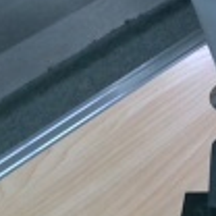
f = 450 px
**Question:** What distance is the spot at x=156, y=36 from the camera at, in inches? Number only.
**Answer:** 61

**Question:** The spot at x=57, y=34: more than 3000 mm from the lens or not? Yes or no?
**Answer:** no

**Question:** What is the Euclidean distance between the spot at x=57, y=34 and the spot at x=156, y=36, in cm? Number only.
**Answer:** 35

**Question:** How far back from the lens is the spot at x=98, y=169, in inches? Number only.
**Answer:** 18

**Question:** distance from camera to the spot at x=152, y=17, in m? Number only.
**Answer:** 1.62

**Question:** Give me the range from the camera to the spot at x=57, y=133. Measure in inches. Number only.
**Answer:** 53

